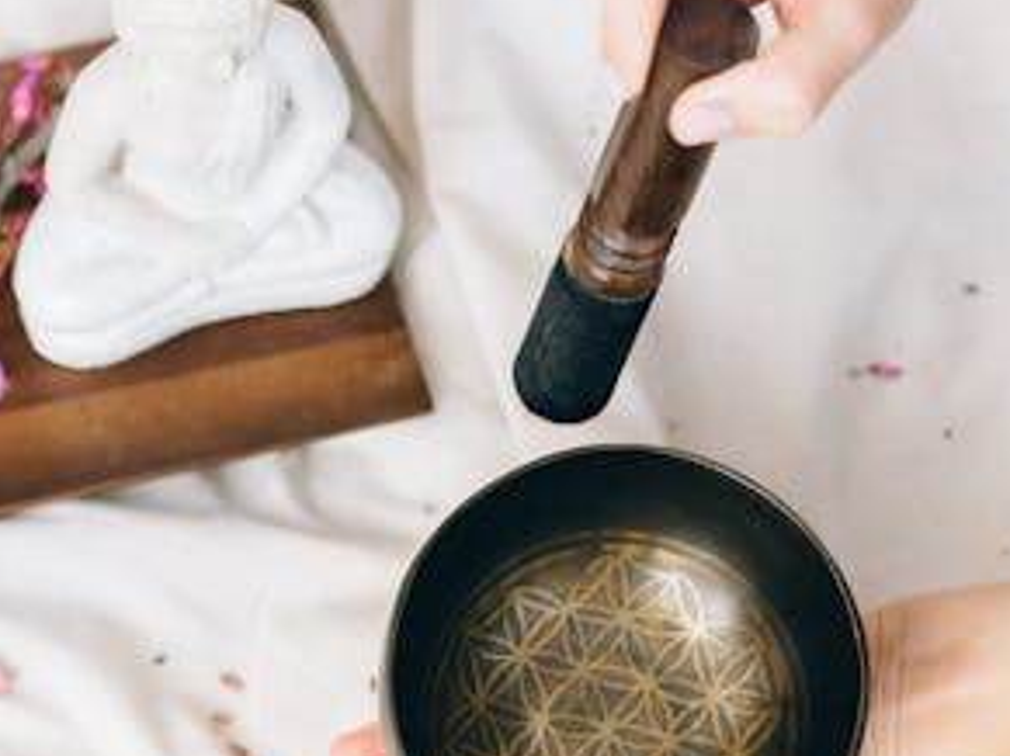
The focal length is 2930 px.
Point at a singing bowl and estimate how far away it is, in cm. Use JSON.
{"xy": [623, 688], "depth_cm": 91.1}
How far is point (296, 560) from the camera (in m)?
0.995
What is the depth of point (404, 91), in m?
1.055
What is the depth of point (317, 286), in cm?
98.6
